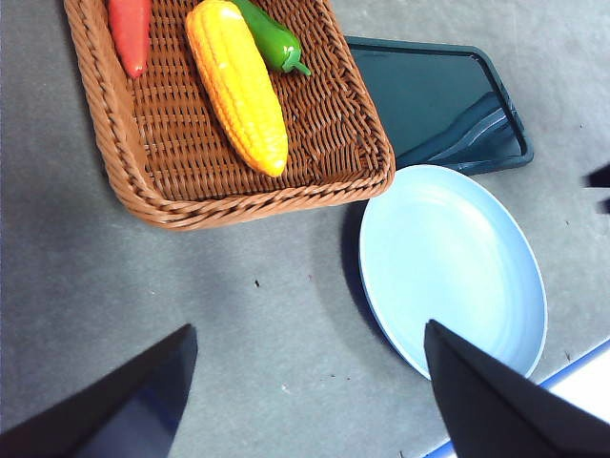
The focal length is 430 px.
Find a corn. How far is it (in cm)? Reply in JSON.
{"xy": [232, 67], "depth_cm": 29.8}
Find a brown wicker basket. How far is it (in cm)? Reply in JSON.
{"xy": [176, 174], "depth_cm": 30.1}
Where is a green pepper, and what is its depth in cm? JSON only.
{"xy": [278, 45], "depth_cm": 34.3}
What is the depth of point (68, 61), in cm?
30.9
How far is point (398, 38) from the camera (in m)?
0.494
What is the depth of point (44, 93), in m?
0.293
